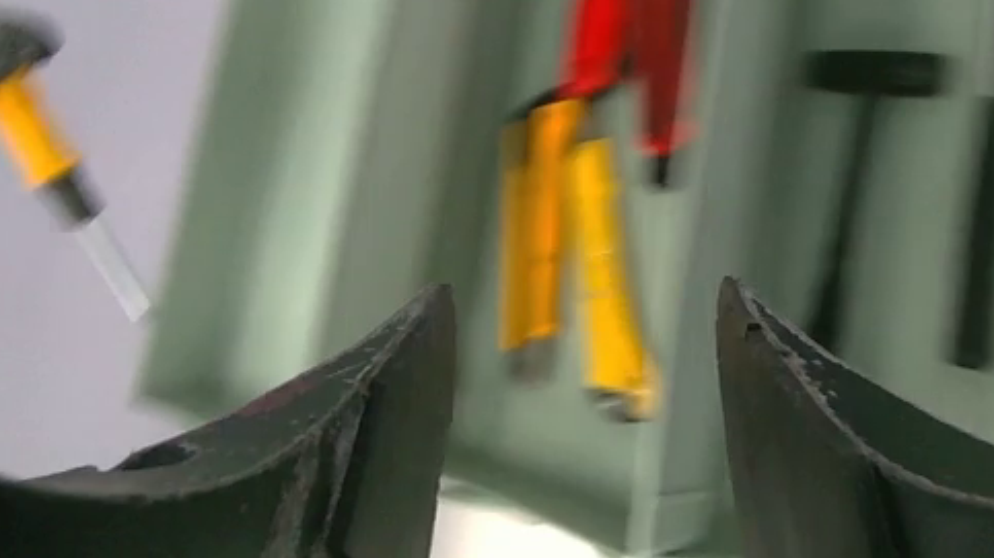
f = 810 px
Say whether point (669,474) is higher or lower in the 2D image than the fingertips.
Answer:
lower
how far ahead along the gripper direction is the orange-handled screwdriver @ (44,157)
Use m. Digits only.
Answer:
0.112
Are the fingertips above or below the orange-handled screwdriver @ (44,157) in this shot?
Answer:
below
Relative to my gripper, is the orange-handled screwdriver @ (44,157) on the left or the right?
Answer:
left
